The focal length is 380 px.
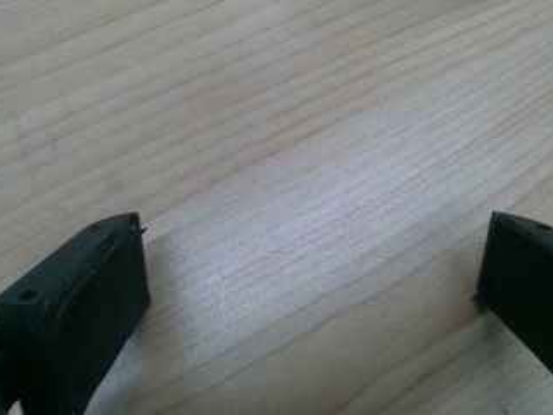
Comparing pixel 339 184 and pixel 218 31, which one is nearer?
pixel 339 184

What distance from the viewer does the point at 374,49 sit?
0.13 meters

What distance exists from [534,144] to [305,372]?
0.10m

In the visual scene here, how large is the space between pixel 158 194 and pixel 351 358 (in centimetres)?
6.9

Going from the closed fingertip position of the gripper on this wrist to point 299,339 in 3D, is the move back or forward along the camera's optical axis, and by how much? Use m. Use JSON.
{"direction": "back", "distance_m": 0.019}

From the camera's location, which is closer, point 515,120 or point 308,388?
point 308,388

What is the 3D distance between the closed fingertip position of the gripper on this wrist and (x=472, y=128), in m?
0.06

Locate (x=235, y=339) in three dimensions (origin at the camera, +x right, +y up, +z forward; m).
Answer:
(-0.010, -0.033, 0.095)

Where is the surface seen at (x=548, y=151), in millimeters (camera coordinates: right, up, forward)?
(83, 17, 114)

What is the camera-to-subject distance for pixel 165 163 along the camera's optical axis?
0.11m

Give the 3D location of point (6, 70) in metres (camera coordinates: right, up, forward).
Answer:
(-0.091, 0.046, 0.124)

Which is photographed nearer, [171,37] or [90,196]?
[90,196]

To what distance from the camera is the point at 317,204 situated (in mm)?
108

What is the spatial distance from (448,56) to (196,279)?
0.11 meters

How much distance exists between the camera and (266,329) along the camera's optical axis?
0.10 meters

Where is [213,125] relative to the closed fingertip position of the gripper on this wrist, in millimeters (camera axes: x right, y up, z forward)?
(-28, 33, 3)

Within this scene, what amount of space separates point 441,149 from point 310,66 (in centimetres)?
5.0

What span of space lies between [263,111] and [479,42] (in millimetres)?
79

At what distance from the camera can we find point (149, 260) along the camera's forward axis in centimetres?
10.2

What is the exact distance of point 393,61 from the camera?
0.412 ft

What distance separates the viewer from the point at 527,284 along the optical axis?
2.88 inches

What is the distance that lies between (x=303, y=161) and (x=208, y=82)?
0.138 ft

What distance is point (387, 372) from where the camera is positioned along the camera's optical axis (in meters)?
0.09

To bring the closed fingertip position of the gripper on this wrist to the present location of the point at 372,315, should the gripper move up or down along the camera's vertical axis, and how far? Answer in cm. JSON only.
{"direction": "down", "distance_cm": 2.0}

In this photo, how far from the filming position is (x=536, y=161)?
0.11 meters
